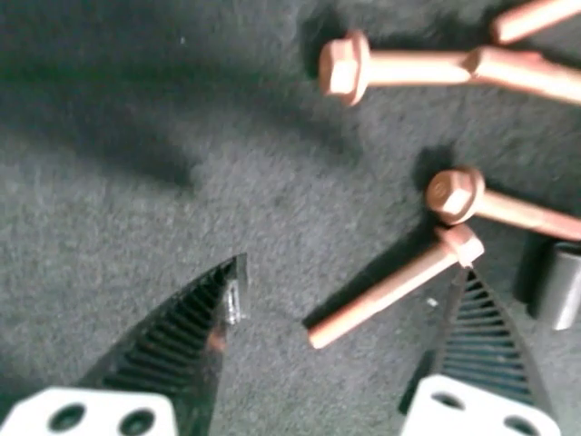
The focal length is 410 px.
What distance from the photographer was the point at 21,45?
5.08 inches

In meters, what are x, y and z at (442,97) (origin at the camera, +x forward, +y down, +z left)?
(0.144, -0.043, -0.054)

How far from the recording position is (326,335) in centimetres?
16.6

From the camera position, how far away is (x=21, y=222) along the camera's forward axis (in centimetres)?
14.7

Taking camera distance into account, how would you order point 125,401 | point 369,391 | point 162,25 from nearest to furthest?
1. point 125,401
2. point 162,25
3. point 369,391

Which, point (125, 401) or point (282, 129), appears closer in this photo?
point (125, 401)

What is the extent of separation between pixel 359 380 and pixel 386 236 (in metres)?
0.067

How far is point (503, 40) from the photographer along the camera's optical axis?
0.136 meters

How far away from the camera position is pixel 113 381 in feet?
0.268

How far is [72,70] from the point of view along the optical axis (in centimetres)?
13.2

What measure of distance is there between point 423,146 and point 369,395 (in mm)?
110

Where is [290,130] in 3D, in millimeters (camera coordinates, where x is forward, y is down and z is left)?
(143, -31, -1)

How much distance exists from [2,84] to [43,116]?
1.5 centimetres

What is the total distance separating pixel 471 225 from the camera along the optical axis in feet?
0.526

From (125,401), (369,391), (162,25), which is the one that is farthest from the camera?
(369,391)

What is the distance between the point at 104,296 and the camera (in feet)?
0.518

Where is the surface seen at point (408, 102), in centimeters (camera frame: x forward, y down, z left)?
(14.3, -4.1, -4.1)

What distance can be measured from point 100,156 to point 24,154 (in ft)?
0.082

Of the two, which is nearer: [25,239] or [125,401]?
[125,401]

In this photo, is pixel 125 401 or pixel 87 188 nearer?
pixel 125 401

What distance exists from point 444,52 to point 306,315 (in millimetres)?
109

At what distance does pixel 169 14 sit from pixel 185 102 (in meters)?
0.026

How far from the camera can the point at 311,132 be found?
0.144m
